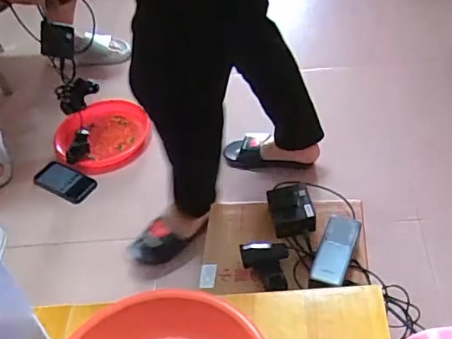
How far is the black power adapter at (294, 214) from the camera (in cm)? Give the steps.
Edges: (284, 184), (296, 235)
Real size across the view ≈ 8.9 cm
Apparent size = √((296 - 284)² + (235 - 184)²) = 52 px
Focal length ≈ 480 px
Depth = focal length × real size / apparent size = 480 × 8.9 / 52 = 82.2 cm
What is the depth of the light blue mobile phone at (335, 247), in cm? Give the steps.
Edges: (347, 216), (322, 287)
Real size across the view ≈ 11.7 cm
Apparent size = √((347 - 322)² + (287 - 216)²) = 75 px
Depth = focal length × real size / apparent size = 480 × 11.7 / 75 = 74.9 cm
